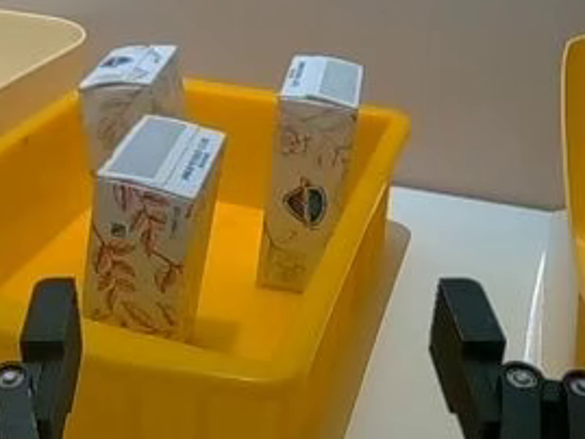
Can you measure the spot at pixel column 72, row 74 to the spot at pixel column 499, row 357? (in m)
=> 0.403 m
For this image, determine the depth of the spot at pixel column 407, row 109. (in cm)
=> 52.3 cm
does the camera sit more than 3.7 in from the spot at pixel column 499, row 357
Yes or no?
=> yes
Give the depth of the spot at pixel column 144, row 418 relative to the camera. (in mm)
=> 271 mm
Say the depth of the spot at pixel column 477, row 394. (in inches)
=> 6.1 in
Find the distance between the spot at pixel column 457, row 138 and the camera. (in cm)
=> 52.3 cm
